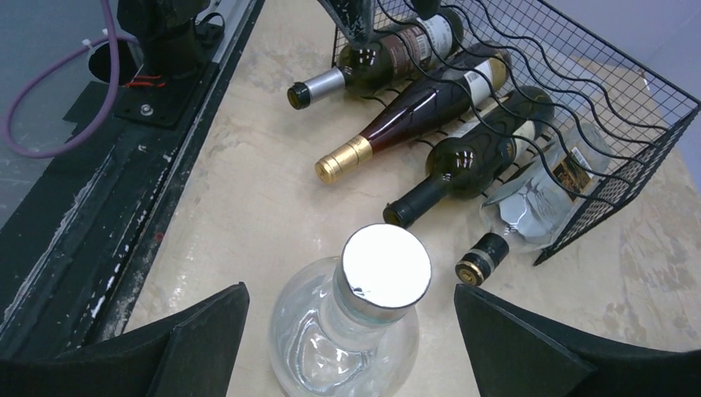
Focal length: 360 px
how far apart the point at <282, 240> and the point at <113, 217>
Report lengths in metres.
0.169 m

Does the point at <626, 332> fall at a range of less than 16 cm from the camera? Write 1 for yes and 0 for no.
0

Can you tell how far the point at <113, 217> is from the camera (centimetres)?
35.7 cm

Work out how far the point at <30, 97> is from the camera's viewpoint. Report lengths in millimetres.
407 mm

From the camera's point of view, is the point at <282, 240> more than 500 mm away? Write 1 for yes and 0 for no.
0

